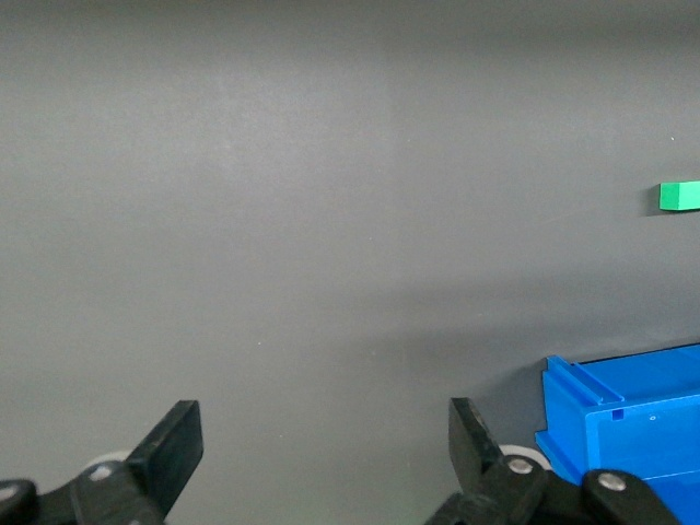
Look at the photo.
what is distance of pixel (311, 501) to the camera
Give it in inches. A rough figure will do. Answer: 25
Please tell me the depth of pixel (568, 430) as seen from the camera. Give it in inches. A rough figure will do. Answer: 21
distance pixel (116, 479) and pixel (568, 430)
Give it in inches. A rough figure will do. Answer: 22
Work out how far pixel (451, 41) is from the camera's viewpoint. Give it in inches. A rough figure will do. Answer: 21
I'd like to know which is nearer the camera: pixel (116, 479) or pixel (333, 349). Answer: pixel (116, 479)
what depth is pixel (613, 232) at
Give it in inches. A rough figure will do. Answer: 23
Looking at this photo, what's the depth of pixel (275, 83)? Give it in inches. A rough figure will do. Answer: 21
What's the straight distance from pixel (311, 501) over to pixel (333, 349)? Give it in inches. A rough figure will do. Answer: 9
